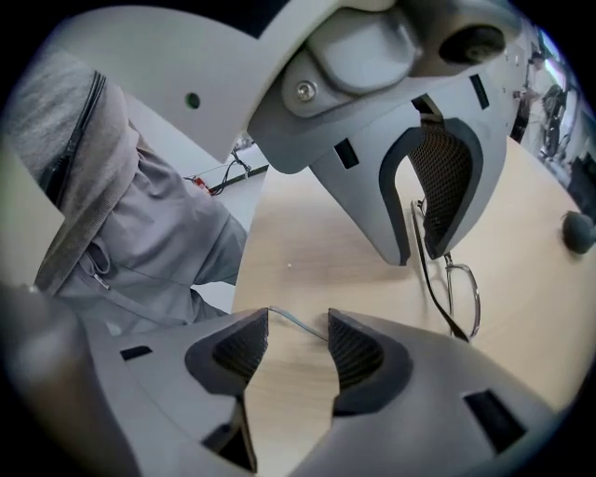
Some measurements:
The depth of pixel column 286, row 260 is 5.3 inches.
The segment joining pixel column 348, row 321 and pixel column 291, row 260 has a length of 3.0 inches.
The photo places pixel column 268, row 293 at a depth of 5.0 inches.
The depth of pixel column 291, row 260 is 5.3 inches.
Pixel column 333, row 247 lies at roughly 5.1 inches from the camera.
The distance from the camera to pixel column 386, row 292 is 4.1 inches.
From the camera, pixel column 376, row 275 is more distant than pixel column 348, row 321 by 1.5 inches.
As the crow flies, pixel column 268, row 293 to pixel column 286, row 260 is 1.4 inches.
